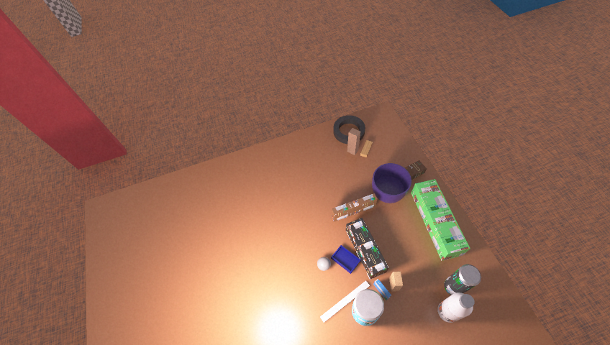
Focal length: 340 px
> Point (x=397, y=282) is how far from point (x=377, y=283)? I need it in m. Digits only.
0.06
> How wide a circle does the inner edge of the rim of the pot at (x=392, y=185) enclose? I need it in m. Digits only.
0.11
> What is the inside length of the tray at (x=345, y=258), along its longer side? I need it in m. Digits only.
0.07
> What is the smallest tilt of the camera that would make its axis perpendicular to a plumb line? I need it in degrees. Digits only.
58
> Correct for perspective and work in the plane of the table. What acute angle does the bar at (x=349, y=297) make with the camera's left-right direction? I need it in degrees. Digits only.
36
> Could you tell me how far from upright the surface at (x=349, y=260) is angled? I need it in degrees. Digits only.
89
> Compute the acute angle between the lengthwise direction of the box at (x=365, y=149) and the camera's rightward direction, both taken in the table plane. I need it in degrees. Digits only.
66
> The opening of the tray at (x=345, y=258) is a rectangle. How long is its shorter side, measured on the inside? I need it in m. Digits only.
0.04
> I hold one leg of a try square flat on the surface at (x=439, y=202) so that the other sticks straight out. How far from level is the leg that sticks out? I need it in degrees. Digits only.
90
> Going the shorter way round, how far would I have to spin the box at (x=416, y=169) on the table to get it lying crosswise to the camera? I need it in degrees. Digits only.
28
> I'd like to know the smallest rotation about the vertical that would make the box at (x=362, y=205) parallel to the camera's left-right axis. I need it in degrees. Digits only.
20
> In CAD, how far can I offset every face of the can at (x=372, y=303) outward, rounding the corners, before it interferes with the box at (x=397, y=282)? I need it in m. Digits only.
0.06
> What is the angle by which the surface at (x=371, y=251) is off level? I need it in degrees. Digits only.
0
